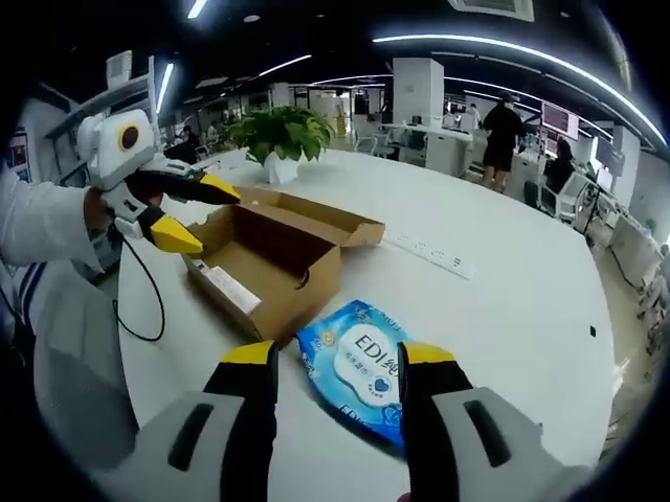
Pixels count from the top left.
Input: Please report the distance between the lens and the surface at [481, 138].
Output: Along the camera's viewing axis, the surface at [481, 138] is 206.2 cm out.
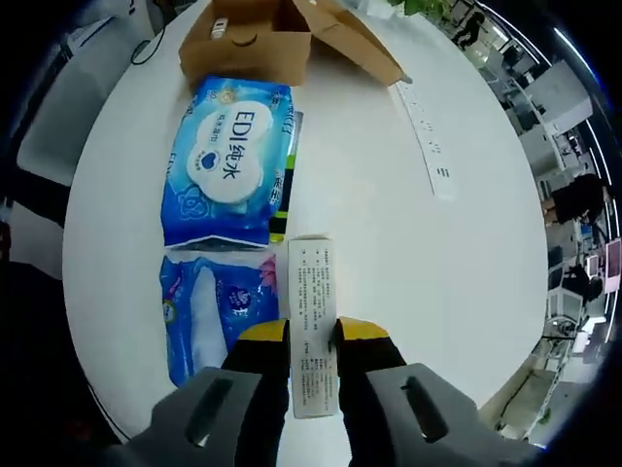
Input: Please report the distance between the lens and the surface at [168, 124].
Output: Along the camera's viewing axis, the surface at [168, 124] is 19.2 cm out.
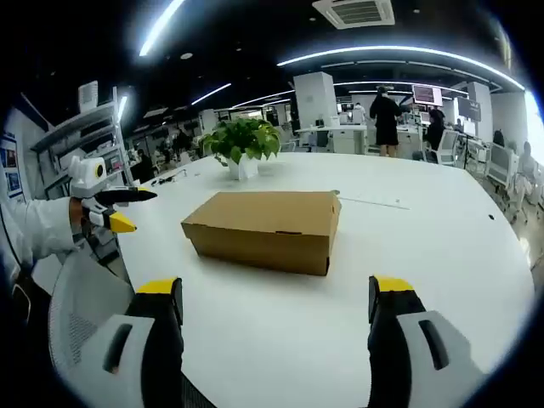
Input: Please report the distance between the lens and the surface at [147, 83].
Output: Along the camera's viewing axis, the surface at [147, 83] is 290.3 cm out.
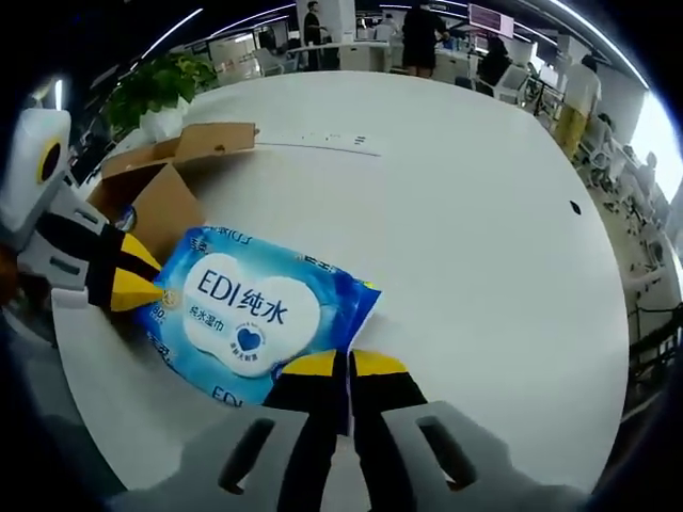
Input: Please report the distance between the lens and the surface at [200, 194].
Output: Along the camera's viewing axis, the surface at [200, 194] is 26.6 cm out.
